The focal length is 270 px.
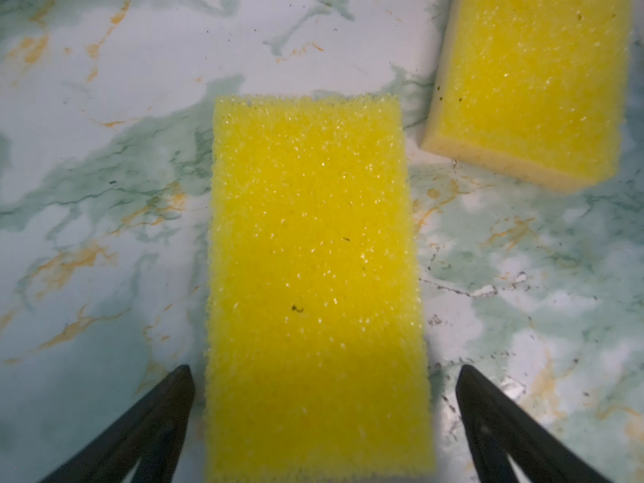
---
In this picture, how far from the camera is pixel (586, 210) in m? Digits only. 0.119
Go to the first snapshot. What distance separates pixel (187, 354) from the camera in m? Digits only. 0.104
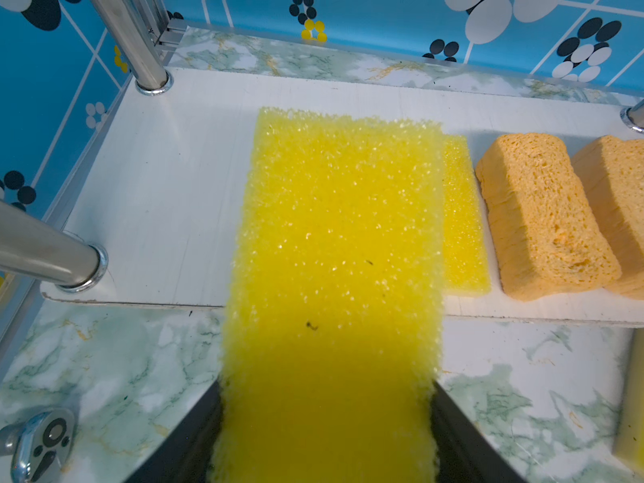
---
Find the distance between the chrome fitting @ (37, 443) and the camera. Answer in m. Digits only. 0.179
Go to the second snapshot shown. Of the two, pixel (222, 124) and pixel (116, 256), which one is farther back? pixel (222, 124)
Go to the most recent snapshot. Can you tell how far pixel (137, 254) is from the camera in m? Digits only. 0.181
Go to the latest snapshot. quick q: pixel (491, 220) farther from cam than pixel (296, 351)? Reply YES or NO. YES
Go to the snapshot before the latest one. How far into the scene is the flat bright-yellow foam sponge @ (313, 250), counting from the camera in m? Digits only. 0.089
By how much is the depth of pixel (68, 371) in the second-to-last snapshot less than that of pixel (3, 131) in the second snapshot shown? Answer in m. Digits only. 0.151
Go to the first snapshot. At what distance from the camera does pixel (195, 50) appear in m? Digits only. 0.119
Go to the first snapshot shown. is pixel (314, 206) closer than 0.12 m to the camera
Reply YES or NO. YES
